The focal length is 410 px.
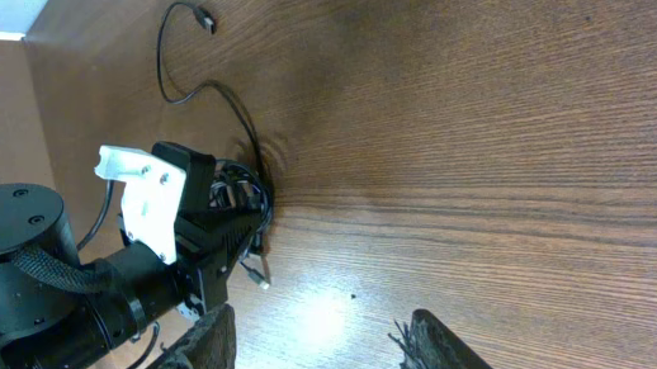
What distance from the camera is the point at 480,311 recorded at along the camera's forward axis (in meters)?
0.264

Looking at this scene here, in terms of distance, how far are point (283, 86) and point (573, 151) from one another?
0.740ft

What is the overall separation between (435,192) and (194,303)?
0.605ft

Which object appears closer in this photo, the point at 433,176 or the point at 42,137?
the point at 433,176

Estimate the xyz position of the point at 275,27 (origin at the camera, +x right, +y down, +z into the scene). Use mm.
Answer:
(-44, -133, 343)

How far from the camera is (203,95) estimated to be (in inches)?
17.17

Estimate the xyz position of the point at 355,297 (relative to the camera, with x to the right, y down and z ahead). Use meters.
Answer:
(0.022, 0.092, 0.337)

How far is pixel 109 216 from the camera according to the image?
69.6cm

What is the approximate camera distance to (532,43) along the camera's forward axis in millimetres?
215

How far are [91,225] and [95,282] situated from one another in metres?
0.628

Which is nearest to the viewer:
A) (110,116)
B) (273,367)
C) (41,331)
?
(41,331)

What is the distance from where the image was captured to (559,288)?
0.229m

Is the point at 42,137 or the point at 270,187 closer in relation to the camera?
the point at 270,187

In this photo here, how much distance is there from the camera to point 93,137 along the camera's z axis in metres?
0.687

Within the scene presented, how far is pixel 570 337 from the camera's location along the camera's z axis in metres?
0.230

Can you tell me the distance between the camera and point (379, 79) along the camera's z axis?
0.283 m

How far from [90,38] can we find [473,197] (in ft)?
2.074

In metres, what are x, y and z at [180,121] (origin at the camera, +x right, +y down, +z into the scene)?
(-0.173, -0.074, 0.479)

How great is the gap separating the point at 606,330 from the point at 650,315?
0.072 feet

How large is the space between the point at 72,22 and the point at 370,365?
0.696 meters

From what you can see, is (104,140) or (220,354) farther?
(104,140)

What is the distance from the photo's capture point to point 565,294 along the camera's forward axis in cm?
22.8

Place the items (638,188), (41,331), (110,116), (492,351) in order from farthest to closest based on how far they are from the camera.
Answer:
(110,116), (492,351), (41,331), (638,188)
